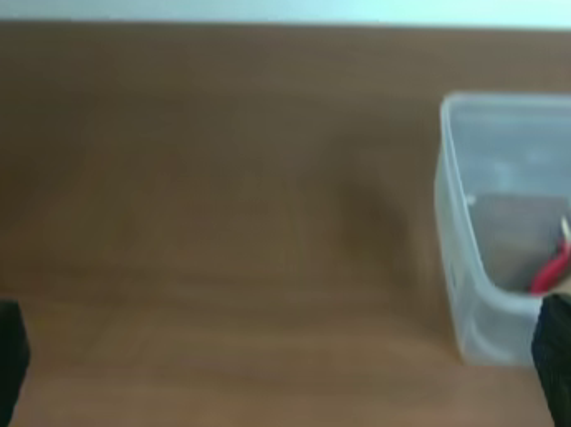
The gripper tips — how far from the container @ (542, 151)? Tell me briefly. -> 41.0 cm.
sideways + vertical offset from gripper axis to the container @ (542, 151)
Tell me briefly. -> The gripper should go 21.4 cm right and 13.6 cm down.
